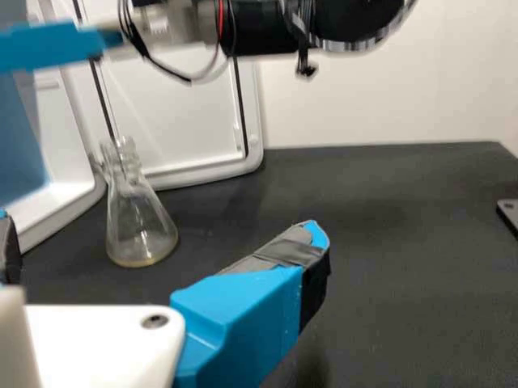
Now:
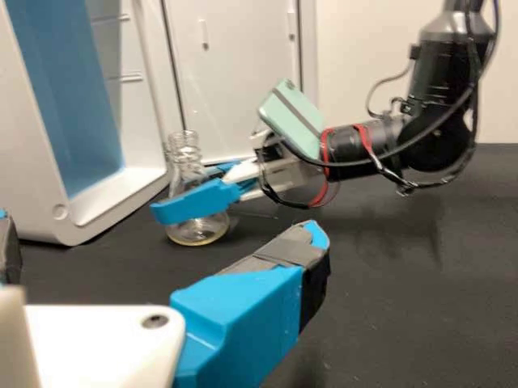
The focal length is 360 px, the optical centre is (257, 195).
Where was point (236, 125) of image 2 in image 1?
[171, 133]
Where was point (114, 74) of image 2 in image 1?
[28, 82]
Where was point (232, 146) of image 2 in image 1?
[169, 155]
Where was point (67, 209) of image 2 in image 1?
out of view
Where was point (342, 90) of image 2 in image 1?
[286, 93]
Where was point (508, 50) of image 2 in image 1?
[446, 47]
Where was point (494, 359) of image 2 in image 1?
out of view
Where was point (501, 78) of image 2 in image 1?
[440, 76]
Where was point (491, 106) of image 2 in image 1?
[433, 104]
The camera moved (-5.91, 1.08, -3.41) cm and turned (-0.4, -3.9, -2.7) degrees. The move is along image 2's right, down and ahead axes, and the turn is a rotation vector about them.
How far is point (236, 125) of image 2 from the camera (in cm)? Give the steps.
Match in image 1: (171, 133)
Lens distortion: small
With the camera's turn undone = (171, 133) rotated by (0.4, 3.9, 2.7) degrees = (199, 128)
Parallax in x = 199 - 236 = -37 px
Pixels from centre = 199 - 257 = -58 px
Depth = (focal length * move right - pixels from centre * move ahead) / parallax = (360 * (-5.91) - (-58) * (-3.41)) / (-37) = (-2127.6 - 197.78) / (-37) = -2325.38 / (-37) = 62.8 cm
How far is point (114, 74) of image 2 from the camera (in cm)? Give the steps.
Match in image 1: (28, 82)
Lens distortion: too large to triangulate
Depth: about 59.5 cm
